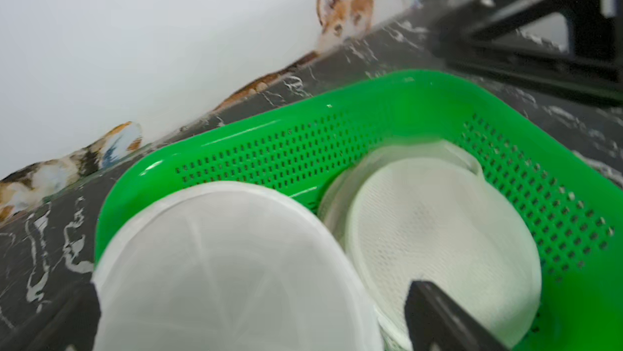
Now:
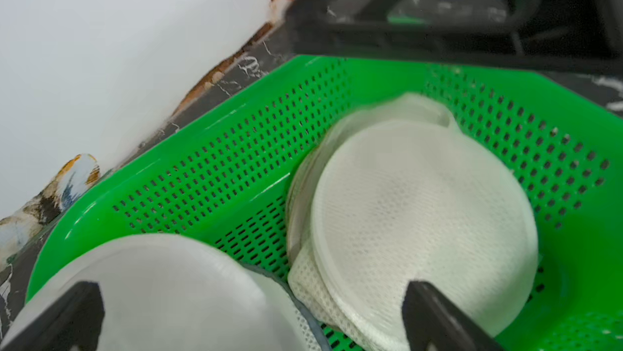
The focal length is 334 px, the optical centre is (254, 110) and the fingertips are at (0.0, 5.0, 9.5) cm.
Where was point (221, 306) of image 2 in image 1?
[301, 249]
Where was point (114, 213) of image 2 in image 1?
[174, 174]
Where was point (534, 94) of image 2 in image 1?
[559, 162]
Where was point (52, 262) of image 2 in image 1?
[119, 200]
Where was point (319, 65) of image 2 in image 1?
[370, 96]
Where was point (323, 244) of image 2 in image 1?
[356, 243]
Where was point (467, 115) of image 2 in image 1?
[494, 169]
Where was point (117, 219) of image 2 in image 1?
[176, 181]
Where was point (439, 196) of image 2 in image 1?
[462, 229]
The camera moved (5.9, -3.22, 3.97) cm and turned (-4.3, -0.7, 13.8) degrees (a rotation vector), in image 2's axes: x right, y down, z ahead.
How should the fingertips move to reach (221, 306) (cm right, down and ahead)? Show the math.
In image 1: (301, 249)
Lens distortion: small
Without the rotation = (301, 249) rotated by (4.3, 0.7, -13.8) degrees = (332, 206)
Parallax in x = 332 - 221 = 111 px
Pixels from centre = 332 - 254 = 78 px
Depth = (focal length * move right - pixels from centre * move ahead) / parallax = (334 * 5.9 - 78 * 3.97) / 111 = (1970.6 - 309.66) / 111 = 1660.94 / 111 = 15.0 cm
Right of the camera ~ -1.5 cm
Down from the camera ~ 8.2 cm
From the fingertips = (right, down, depth) - fingertips = (-1.5, 8.2, 15.0) - (0.0, 5.0, 9.5) = (-1.5, 3.2, 5.5) cm
Is that point where the fingertips would close? no
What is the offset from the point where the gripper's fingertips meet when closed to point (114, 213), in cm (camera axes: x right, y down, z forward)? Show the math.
In image 1: (174, 174)
Lens distortion: small
Without the rotation = (174, 174) rotated by (4.3, 0.7, -13.8) degrees = (194, 165)
Parallax in x = 194 - 114 = 80 px
Pixels from centre = 194 - 254 = -60 px
Depth = (focal length * move right - pixels from centre * move ahead) / parallax = (334 * 5.9 - (-60) * 3.97) / 80 = (1970.6 - (-238.2)) / 80 = 2208.8 / 80 = 27.6 cm
Right of the camera ~ -11.6 cm
Down from the camera ~ 7.9 cm
From the fingertips = (right, down, depth) - fingertips = (-11.6, 7.9, 27.6) - (0.0, 5.0, 9.5) = (-11.6, 2.9, 18.1) cm
Is that point where the fingertips would close? no
